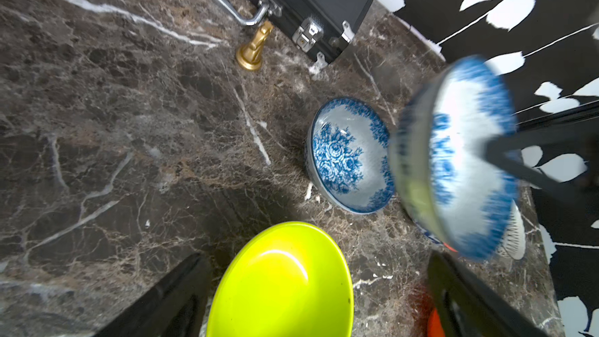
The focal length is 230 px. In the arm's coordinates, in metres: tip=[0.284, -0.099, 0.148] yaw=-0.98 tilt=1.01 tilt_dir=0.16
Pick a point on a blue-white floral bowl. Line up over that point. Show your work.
Blue-white floral bowl: pixel (457, 193)
Going straight down, the gripper lands at: (233, 251)
Error right in the image ≈ 0.134 m
Error up in the image ≈ 0.040 m
Image right, in the arm's axes = (cos(yaw), sin(yaw)) = (cos(-0.98), sin(-0.98)) = (0.557, -0.830)
Image up, in the arm's axes = (-sin(yaw), cos(yaw)) = (0.830, 0.557)
Move = error right × image right + error up × image up = 0.134 × (0.557, -0.830) + 0.040 × (0.830, 0.557) = (0.108, -0.089) m
New position = tip + move = (0.284, -0.099) + (0.108, -0.089) = (0.392, -0.188) m
Distance to move = √(0.108² + (-0.089)²) = 0.140 m
Lined up already (within 0.02 m)? 0.140 ≥ 0.02, so no
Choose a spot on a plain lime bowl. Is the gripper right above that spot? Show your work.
Plain lime bowl: pixel (283, 296)
Going straight down, the gripper lands at: (233, 251)
Error right in the image ≈ 0.044 m
Error up in the image ≈ -0.035 m
Image right, in the arm's axes = (cos(yaw), sin(yaw)) = (cos(-0.98), sin(-0.98)) = (0.557, -0.830)
Image up, in the arm's axes = (-sin(yaw), cos(yaw)) = (0.830, 0.557)
Move = error right × image right + error up × image up = 0.044 × (0.557, -0.830) + (-0.035) × (0.830, 0.557) = (-0.005, -0.056) m
New position = tip + move = (0.284, -0.099) + (-0.005, -0.056) = (0.279, -0.155) m
Distance to move = √((-0.005)² + (-0.056)²) = 0.056 m
Lined up (within 0.02 m)? 0.056 ≥ 0.02, so no
